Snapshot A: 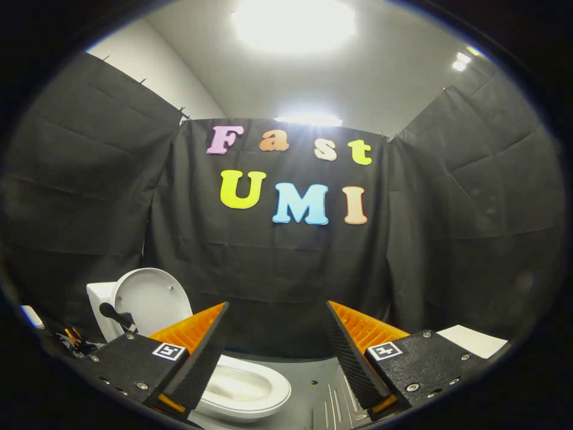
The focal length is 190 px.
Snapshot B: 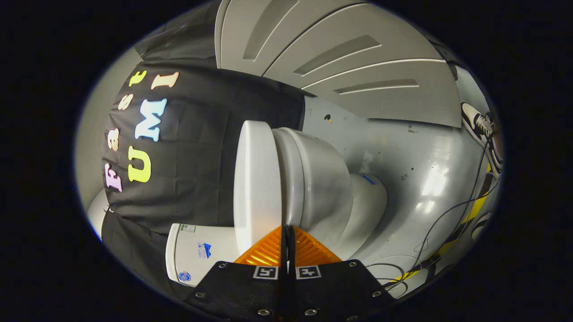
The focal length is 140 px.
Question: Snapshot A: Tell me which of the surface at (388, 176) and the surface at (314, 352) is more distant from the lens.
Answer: surface at (388, 176)

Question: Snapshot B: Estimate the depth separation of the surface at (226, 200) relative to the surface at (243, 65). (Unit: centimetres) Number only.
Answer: 84.5

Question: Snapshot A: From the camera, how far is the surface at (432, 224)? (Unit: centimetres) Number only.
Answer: 88.5

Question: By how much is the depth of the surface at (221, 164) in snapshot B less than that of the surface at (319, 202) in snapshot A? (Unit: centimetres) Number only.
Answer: 27.2

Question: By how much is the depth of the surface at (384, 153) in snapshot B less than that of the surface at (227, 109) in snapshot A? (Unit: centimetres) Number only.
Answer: 245.0

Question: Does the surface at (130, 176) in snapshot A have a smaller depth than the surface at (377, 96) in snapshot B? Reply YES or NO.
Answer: NO

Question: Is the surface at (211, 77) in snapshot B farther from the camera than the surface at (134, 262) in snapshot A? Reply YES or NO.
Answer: NO

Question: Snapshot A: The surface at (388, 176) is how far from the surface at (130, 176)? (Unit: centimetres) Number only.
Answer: 196.4

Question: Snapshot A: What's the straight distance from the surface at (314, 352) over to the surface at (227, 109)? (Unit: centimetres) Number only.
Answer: 418.2

